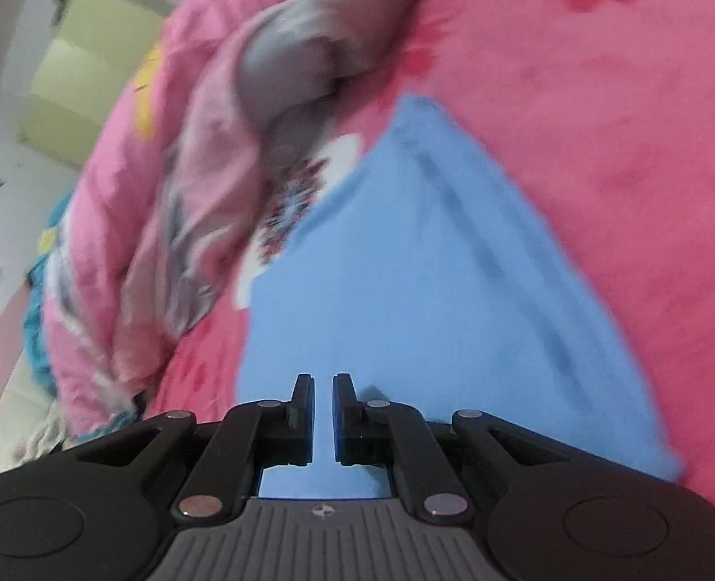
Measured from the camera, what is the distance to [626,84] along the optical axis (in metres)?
0.13

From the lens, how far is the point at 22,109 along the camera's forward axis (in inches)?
75.00

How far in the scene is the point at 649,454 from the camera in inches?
3.20

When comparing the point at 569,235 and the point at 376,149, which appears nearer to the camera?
the point at 569,235

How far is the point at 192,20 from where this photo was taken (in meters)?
0.44

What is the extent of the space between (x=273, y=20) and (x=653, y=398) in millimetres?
415

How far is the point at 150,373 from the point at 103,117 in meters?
1.86

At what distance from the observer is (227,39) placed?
1.457 ft

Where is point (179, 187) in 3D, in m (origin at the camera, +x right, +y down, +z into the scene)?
(-0.233, -0.136, 0.506)

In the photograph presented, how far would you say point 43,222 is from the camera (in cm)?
162.9

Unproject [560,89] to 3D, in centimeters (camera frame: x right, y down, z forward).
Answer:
(10.1, -9.6, 17.0)

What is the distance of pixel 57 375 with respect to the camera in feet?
2.01

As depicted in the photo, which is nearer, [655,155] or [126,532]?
[126,532]

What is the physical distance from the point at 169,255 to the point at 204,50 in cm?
28.5

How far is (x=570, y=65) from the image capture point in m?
0.17

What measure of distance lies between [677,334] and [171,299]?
606mm

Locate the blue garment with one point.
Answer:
[418, 293]

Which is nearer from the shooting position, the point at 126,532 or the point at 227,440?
the point at 126,532
